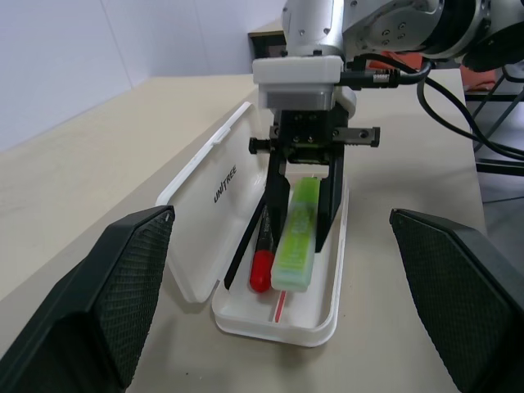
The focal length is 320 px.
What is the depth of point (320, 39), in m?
0.214
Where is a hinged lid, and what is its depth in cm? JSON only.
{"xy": [215, 194], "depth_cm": 26.8}
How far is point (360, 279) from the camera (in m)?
0.234
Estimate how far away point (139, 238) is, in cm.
7.6
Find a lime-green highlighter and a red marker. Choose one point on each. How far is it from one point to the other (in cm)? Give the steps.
Lime-green highlighter: at (291, 269), depth ≈ 20.5 cm
Red marker: at (264, 251), depth ≈ 25.4 cm
Difference across the image ≈ 1.7 cm
Depth difference = 25.4 - 20.5 = 4.9 cm
Distance = √(difference across the image² + depth difference²) = √(1.7² + 4.9²) = 5.2 cm
